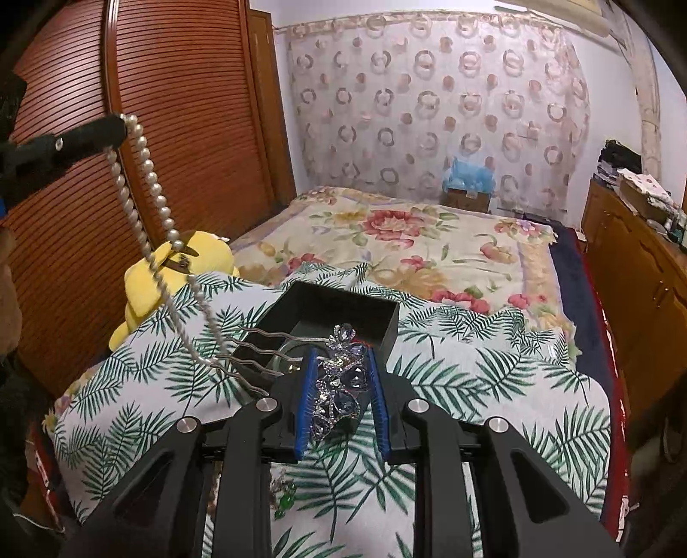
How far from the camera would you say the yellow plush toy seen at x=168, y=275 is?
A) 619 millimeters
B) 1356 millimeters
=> A
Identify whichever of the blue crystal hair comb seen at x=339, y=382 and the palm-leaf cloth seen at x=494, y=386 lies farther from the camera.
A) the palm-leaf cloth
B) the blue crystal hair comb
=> A
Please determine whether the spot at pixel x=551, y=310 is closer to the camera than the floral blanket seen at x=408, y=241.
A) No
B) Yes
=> B
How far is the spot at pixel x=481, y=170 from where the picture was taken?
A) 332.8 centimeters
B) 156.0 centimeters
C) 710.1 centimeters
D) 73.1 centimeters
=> B
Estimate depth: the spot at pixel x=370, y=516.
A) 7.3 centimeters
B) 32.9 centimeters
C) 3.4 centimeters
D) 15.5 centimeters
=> D
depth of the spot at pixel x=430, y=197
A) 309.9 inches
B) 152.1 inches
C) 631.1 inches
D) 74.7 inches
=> D
